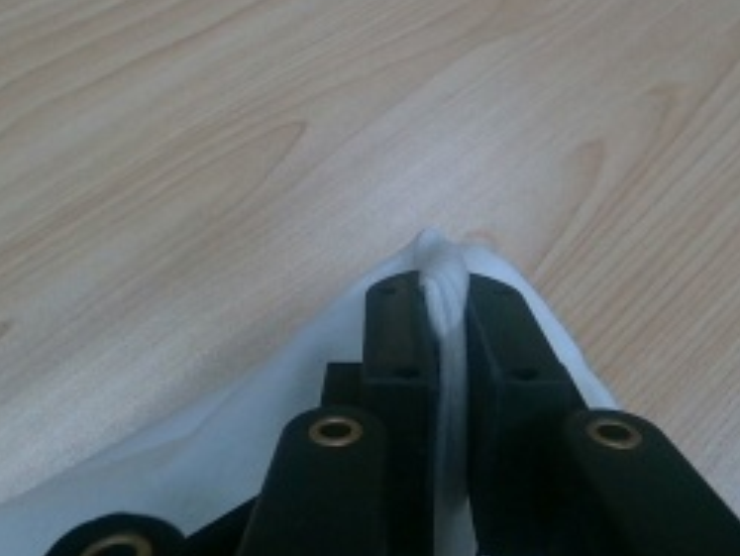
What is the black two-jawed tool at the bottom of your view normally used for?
It is a gripper, used for grasping and holding objects.
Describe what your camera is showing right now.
Black gripper jaws are pinching a fold of thin white material above a light surface with a wood-grain pattern.
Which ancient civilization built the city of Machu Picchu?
Machu Picchu was built by the Inca in the fifteenth century.
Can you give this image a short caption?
A robot gripper holds a pinch of white fabric-like material over a pale wood-grain surface.
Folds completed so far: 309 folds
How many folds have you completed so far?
309 folds
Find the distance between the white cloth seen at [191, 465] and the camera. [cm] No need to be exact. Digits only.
13
